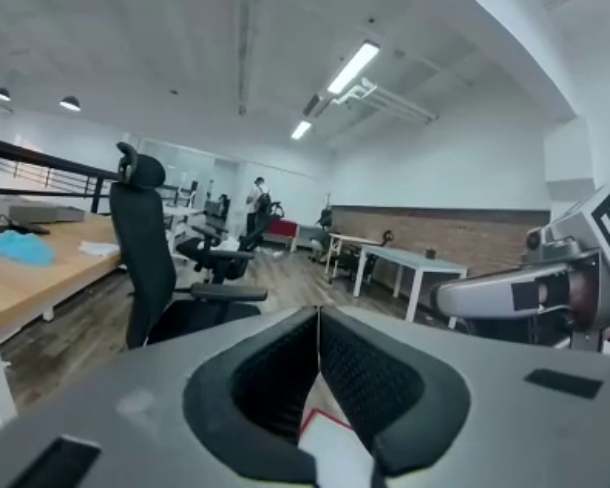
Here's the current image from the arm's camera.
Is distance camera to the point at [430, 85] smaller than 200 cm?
No.
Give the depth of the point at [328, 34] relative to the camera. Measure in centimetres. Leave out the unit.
234.3
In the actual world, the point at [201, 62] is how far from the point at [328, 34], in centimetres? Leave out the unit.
264.4
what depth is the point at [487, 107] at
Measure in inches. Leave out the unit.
80.0
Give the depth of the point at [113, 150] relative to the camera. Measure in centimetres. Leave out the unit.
462.8
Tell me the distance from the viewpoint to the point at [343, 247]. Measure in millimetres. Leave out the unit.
4020
